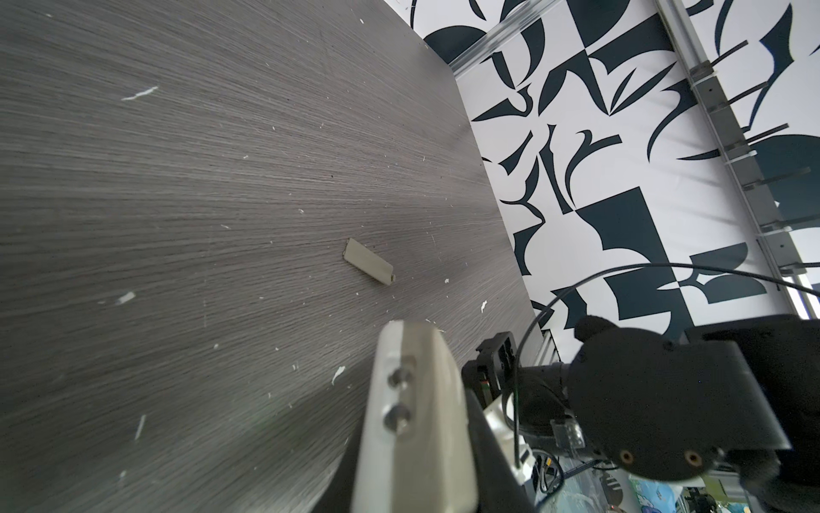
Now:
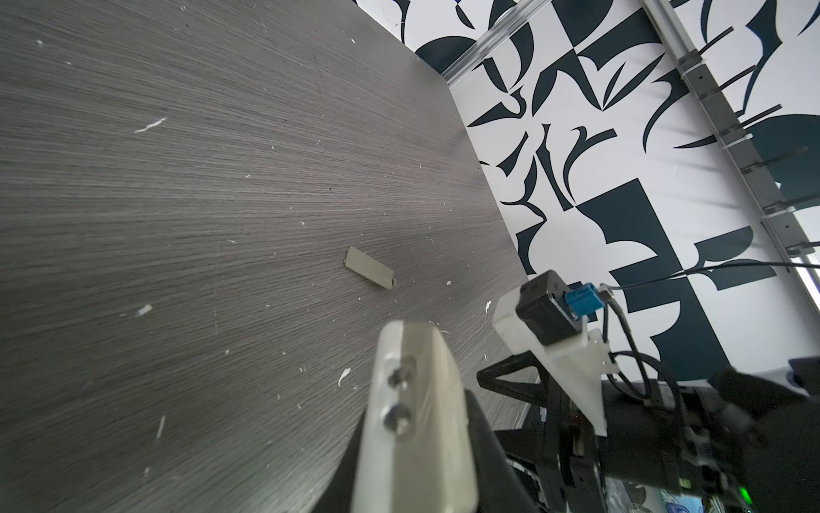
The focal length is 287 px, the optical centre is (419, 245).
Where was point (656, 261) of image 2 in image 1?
[651, 271]
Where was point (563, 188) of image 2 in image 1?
[564, 191]
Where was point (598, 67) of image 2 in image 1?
[609, 70]
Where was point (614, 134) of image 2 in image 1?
[619, 140]
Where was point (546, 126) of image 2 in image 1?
[551, 127]
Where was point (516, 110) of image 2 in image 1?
[523, 108]
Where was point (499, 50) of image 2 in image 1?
[509, 44]
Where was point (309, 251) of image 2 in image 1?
[307, 241]
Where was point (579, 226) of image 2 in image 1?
[577, 230]
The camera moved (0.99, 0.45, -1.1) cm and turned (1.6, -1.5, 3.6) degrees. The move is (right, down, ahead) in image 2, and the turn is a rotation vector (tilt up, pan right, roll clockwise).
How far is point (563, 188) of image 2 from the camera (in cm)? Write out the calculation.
Match in image 1: (564, 191)
Lens distortion: small
Without the rotation = (564, 191) rotated by (-1.6, 1.5, -3.6) degrees = (569, 189)
Parallax in x = 569 - 563 = 6 px, too small to triangulate
Depth ≈ 71.9 cm
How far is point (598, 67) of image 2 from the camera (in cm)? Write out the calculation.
Match in image 1: (609, 70)
Lens distortion: small, but non-square pixels can throw off triangulation
Depth ≈ 66.0 cm
